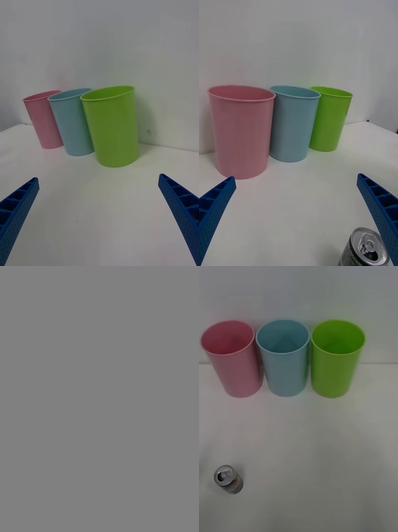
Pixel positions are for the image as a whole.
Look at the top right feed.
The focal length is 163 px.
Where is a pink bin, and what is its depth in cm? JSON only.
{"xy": [240, 128], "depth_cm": 38.3}
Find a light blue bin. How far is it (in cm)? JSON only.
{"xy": [292, 122], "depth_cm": 49.0}
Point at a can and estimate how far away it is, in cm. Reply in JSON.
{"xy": [365, 248], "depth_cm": 22.2}
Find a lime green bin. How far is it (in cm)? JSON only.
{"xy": [329, 118], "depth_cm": 58.4}
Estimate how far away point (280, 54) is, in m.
0.54
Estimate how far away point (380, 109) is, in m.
1.14
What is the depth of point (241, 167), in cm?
43.2
